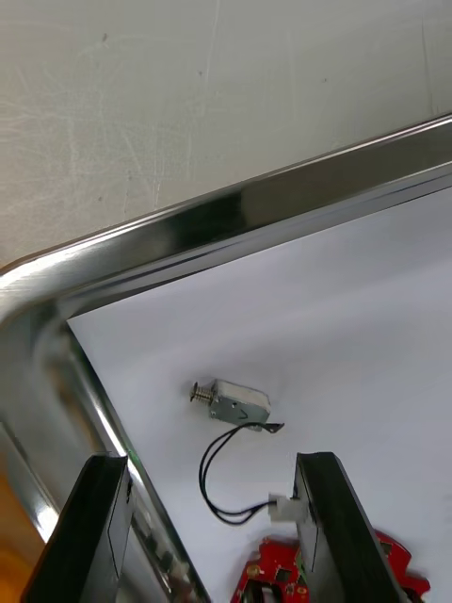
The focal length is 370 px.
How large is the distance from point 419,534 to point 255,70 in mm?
201

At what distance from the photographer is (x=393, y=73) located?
0.111 metres

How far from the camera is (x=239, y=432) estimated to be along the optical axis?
0.475 ft

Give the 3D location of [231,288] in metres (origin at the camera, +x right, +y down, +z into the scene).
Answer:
(0.005, -0.001, 0.127)

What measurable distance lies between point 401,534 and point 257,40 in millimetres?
205

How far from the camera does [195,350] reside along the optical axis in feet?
0.438

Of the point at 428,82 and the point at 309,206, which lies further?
the point at 428,82

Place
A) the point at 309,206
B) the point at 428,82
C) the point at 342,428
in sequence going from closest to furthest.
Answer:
1. the point at 309,206
2. the point at 428,82
3. the point at 342,428

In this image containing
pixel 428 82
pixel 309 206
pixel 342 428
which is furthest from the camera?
pixel 342 428

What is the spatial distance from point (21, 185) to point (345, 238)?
0.107 m

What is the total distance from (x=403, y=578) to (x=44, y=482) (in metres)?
0.166

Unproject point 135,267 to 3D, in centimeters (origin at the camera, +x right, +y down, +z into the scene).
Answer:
(-2.1, -0.6, 9.4)

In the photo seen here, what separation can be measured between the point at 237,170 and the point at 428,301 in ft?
0.269

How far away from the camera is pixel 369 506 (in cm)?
15.9

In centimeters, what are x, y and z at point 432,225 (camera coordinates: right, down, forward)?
(7.2, -2.2, 12.3)

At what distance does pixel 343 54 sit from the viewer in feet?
0.359

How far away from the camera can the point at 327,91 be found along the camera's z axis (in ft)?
0.368

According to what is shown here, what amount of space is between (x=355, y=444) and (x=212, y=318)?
0.080m

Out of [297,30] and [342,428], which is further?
[342,428]

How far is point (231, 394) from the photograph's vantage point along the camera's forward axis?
132 mm

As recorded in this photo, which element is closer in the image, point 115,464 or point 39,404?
point 115,464

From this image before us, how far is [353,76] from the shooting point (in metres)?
0.111

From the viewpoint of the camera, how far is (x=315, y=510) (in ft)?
0.263
